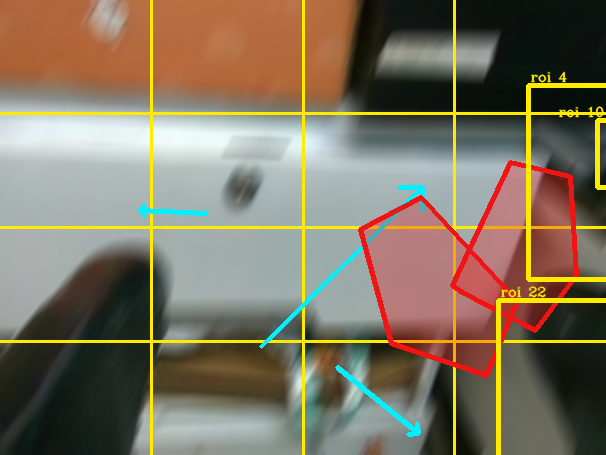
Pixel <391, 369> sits 51.5 centimeters from the camera.
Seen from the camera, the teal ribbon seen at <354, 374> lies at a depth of 49.6 centimeters.
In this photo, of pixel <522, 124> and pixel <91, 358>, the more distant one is pixel <522, 124>.
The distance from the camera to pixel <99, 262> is 8.9 centimeters.
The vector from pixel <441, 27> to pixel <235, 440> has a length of 39.5 centimeters.
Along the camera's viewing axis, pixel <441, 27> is 31.9 centimeters out.
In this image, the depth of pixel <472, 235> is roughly 41.0 centimeters.
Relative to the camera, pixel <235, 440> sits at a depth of 52.3 centimeters.
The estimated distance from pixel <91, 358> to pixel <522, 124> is 36.6 centimeters.
